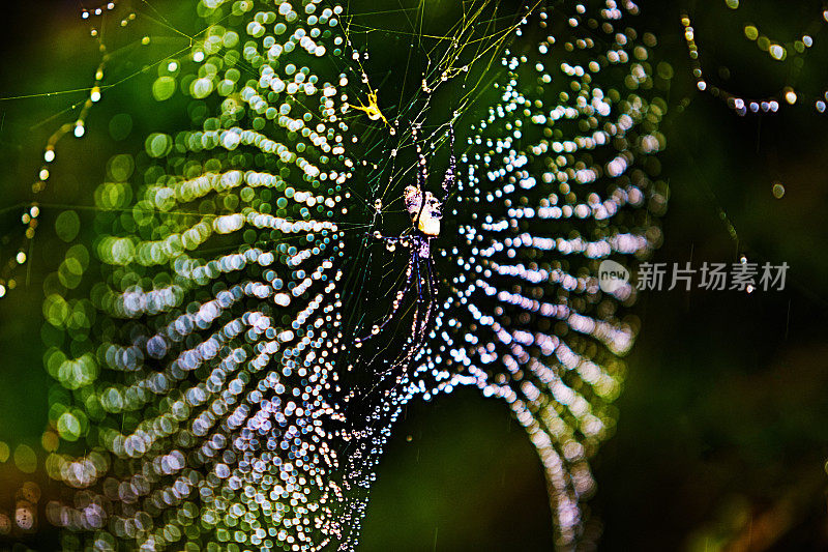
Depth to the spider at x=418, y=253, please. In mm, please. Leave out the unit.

213

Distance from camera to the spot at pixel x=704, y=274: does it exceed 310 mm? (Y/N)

N

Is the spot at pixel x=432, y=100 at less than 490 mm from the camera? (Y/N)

Y

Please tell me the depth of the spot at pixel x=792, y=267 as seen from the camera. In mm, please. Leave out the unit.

219

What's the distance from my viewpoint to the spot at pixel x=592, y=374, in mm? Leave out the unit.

220

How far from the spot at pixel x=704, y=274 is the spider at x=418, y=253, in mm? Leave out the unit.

85

